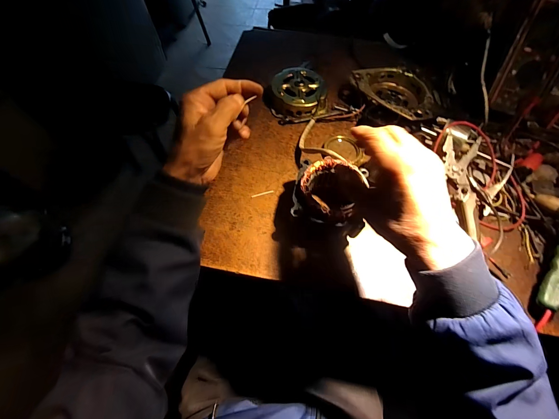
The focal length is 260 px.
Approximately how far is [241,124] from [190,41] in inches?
88.25

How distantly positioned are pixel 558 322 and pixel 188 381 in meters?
0.650

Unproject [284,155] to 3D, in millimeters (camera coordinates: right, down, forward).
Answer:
(9, -99, 463)

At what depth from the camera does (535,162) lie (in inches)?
16.48

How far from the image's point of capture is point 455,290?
215 mm

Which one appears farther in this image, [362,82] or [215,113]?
[362,82]

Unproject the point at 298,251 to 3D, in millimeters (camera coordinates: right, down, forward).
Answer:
(27, 62, 379)

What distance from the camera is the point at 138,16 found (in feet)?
5.220

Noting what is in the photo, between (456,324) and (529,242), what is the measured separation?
1.001 feet

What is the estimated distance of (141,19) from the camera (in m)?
1.611

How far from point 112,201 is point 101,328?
1768 mm

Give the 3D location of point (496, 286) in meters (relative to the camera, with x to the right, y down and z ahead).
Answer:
(0.198, 0.070, 0.233)

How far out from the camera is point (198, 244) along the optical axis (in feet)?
1.031

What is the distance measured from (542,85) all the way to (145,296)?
72.2 centimetres

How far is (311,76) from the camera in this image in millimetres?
516

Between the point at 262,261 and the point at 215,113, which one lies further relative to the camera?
the point at 262,261

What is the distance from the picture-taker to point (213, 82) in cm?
28.8

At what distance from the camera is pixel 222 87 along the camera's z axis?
0.954ft

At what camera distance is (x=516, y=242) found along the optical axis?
1.308 ft

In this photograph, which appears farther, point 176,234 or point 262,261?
point 262,261

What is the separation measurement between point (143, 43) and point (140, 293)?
6.498 feet

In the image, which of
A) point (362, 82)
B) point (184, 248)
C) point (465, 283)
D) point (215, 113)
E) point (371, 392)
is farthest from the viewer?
point (371, 392)

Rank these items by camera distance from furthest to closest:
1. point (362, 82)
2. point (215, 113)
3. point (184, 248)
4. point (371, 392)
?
point (371, 392) → point (362, 82) → point (184, 248) → point (215, 113)
